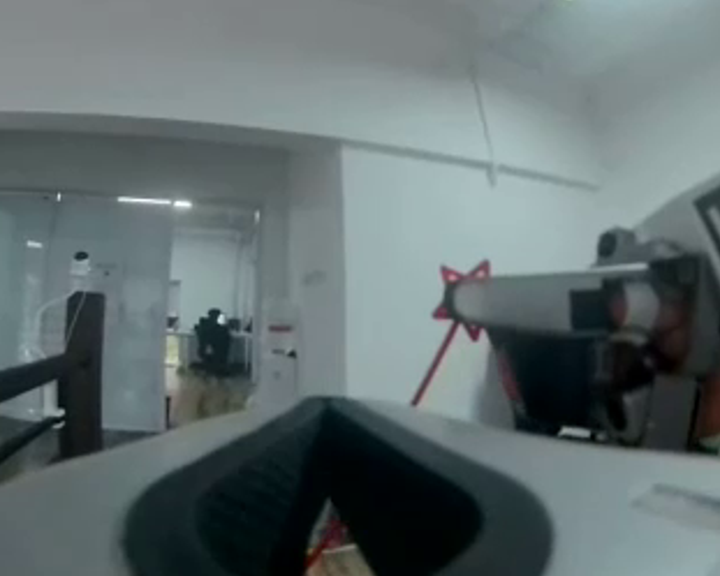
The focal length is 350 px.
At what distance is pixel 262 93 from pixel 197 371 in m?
5.29

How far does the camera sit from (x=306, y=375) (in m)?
2.67

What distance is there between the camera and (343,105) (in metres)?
1.86

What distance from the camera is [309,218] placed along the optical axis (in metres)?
2.67

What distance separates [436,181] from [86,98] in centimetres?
209.7

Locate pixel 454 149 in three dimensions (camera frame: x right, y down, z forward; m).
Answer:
(0.634, -0.880, 2.133)

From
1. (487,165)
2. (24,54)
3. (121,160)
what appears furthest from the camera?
(121,160)

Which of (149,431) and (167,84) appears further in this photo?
(149,431)

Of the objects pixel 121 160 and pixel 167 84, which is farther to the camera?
pixel 121 160

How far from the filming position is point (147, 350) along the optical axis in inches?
127.27

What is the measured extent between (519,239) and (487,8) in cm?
182.7

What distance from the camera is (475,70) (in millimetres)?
2296

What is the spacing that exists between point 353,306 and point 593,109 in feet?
10.17

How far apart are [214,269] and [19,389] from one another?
14.680 ft

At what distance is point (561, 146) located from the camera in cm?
257.1

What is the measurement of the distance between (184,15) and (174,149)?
2036 millimetres

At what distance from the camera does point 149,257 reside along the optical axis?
10.804 feet

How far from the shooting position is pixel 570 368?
0.641 ft

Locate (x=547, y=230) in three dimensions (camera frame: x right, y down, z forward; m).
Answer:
(1.394, -0.389, 2.459)

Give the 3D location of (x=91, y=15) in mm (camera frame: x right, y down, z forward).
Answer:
(-1560, -1572, 1282)

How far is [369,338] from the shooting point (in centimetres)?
189.3

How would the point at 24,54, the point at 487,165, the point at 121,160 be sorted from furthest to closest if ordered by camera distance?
1. the point at 121,160
2. the point at 487,165
3. the point at 24,54

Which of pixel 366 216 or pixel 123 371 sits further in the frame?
pixel 123 371
